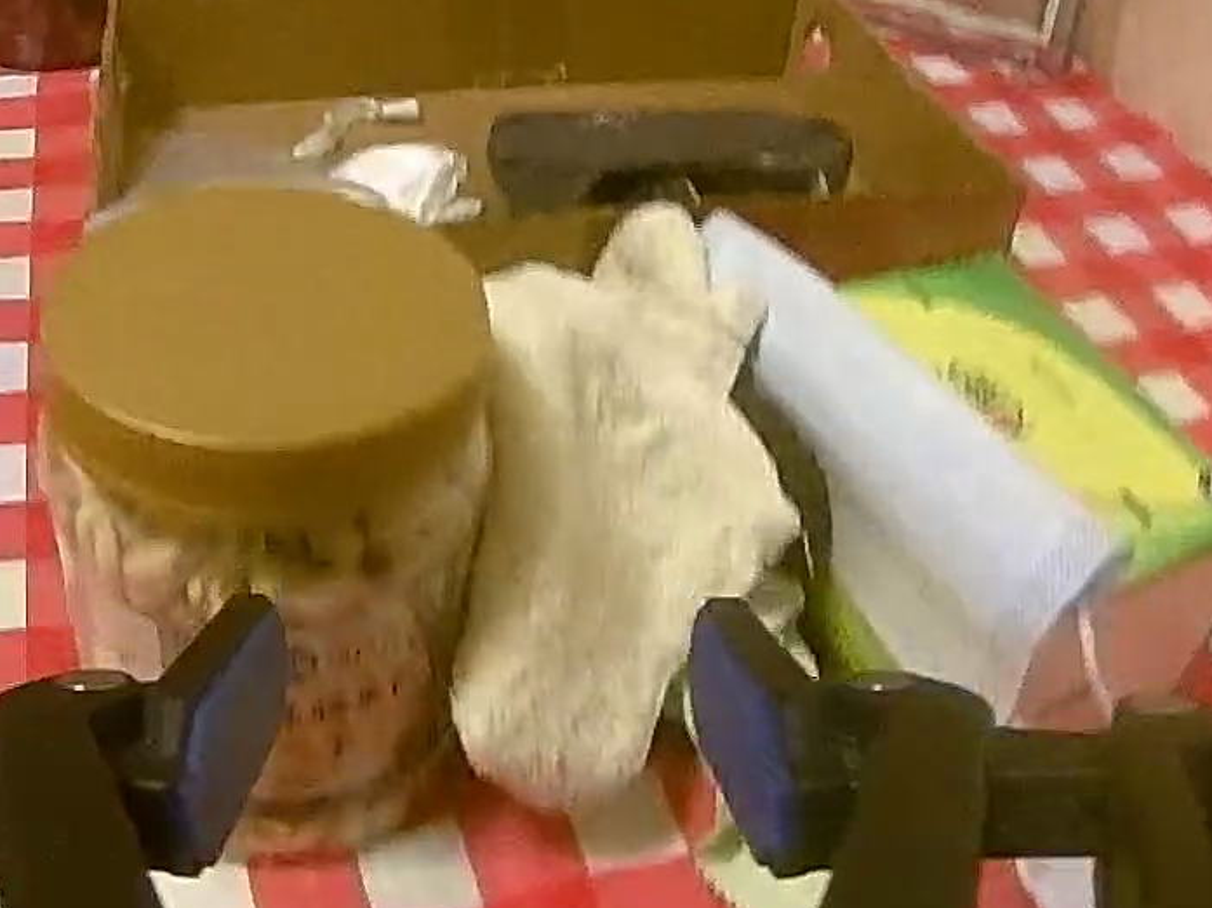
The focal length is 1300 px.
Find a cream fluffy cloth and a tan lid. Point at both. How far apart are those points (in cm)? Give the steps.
Cream fluffy cloth: pixel (637, 507), depth ≈ 32.4 cm
Tan lid: pixel (270, 357), depth ≈ 24.6 cm
Gap across the image ≈ 8.9 cm
Depth gap = 32.4 − 24.6 = 7.8 cm
Distance = √(gap across the image² + depth gap²) = √(8.9² + 7.8²) = 11.8 cm
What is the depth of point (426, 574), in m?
0.263
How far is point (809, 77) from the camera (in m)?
0.625
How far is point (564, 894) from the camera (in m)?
0.291
